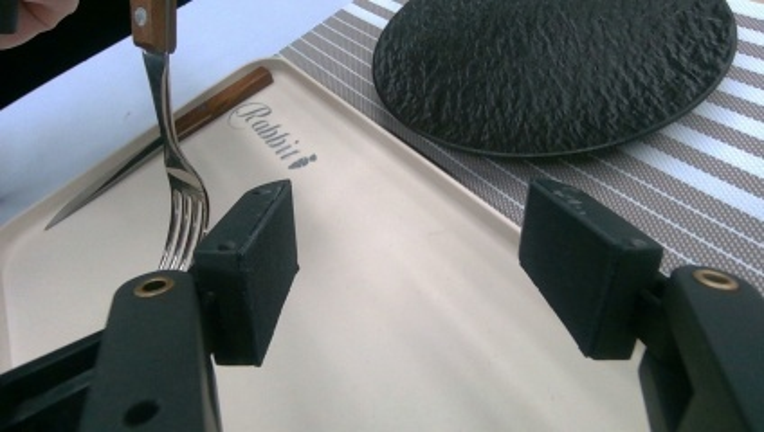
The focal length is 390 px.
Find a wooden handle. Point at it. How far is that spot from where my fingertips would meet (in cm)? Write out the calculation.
Where the fingertips would meet: at (412, 238), depth ≈ 11.2 cm
Wooden handle: at (150, 36), depth ≈ 13.8 cm
Ahead = object depth - fingertip depth = 13.8 - 11.2 = 2.6 cm
Right of the fingertips ≈ -9.1 cm
Down from the fingertips ≈ -7.0 cm
Total distance = sqrt(ahead^2 + right^2 + down^2) = sqrt(2.6^2 + (-9.1)^2 + (-7.0)^2) = 11.8 cm
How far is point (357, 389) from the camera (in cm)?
17.4
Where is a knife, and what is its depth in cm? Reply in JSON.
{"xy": [258, 78], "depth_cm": 31.5}
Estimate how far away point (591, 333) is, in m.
0.080
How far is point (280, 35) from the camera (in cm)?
37.0
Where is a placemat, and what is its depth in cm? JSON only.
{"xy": [678, 180], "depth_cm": 19.6}
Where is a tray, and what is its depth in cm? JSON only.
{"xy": [422, 344], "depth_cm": 17.8}
